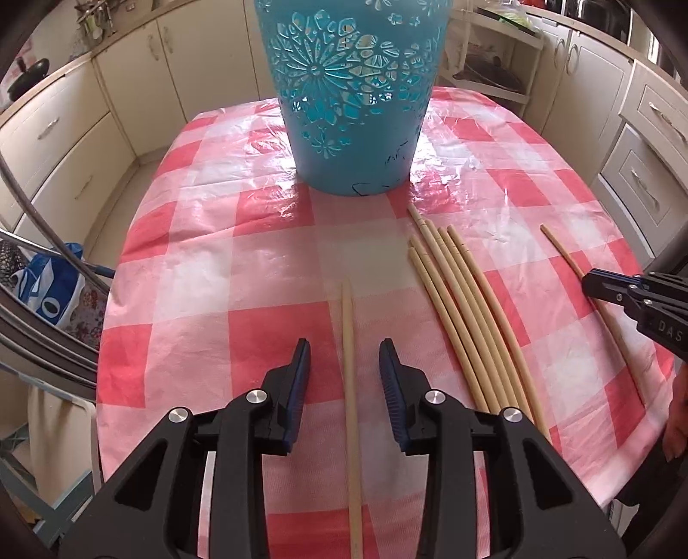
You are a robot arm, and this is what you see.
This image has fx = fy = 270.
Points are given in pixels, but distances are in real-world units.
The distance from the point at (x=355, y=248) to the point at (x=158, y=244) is 15.1 centimeters.
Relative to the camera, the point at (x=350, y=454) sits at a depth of 10.4 centimeters.
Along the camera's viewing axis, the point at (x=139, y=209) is 19.3 centimeters out.
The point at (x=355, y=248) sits 16.6 centimeters from the camera.
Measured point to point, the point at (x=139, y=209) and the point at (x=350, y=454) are 26.3 centimeters apart.
